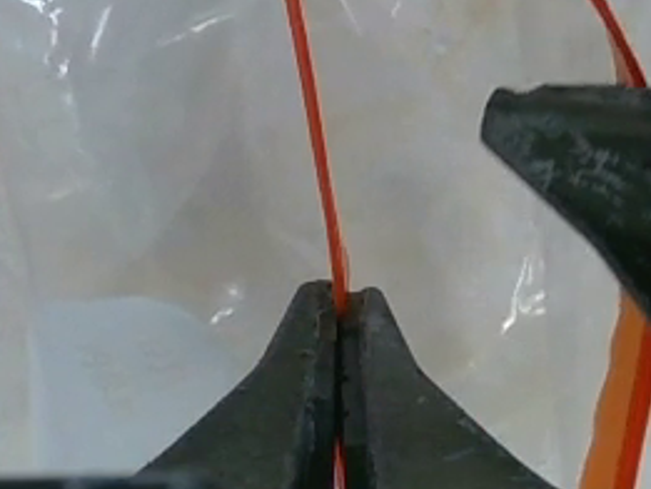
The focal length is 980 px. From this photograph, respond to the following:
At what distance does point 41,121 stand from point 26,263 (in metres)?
0.046

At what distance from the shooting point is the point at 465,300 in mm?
333

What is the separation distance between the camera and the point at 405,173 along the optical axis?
333 millimetres

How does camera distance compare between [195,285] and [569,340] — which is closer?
[195,285]

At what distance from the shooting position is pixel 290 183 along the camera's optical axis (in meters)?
0.325

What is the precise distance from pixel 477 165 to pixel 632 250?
19.3cm

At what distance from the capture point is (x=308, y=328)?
125mm

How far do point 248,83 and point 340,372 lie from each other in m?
0.225

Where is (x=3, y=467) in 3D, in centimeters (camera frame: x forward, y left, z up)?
(30.3, 9.8, -6.8)

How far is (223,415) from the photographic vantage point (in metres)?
0.097

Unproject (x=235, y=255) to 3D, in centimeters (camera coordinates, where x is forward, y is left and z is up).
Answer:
(32.0, 2.9, -0.3)

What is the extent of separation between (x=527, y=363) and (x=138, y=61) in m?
0.166

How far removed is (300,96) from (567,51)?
0.326ft

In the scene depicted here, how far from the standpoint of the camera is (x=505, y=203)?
0.338 m

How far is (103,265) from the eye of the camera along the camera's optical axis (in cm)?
31.2

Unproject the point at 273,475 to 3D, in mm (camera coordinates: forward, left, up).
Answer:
(81, 4, -19)

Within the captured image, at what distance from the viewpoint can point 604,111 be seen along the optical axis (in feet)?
0.463

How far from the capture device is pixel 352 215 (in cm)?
32.8

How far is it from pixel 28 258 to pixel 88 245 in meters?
0.019
